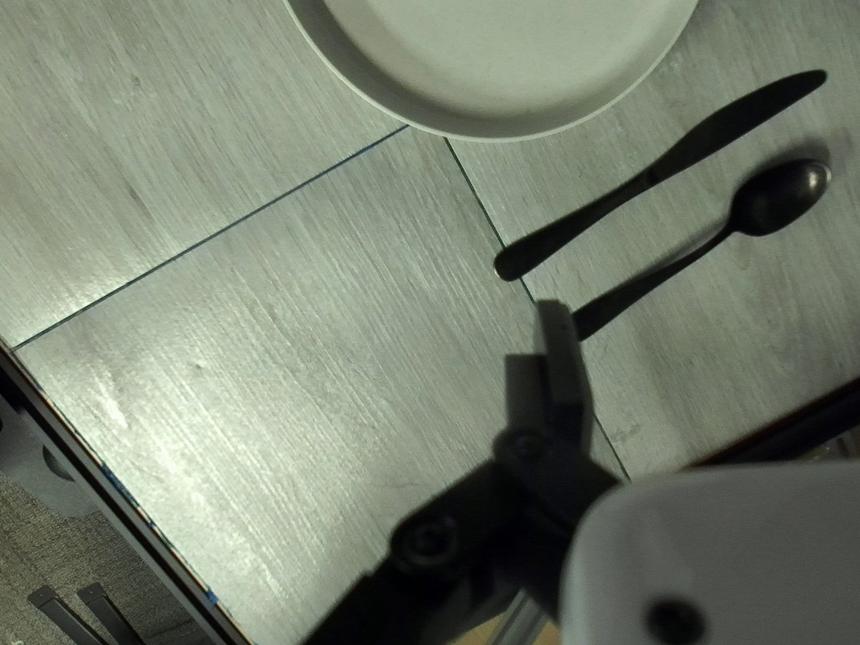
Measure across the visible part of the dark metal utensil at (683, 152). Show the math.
True span ≈ 23.6 cm
Edges: (496, 272), (813, 70)
Span in the image = √((813 − 496)² + (272 − 70)²) = 376 px
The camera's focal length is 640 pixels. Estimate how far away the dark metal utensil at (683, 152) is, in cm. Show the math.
Distance from the camera = focal length × true span ÷ span in the image = 640 × 23.6 ÷ 376 = 40.2 cm
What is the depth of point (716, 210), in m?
0.42
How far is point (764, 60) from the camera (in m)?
0.40
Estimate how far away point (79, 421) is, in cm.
42.5
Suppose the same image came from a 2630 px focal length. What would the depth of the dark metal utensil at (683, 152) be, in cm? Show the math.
Distance from the camera = focal length × true span ÷ span in the image = 2630 × 23.6 ÷ 376 = 165.1 cm
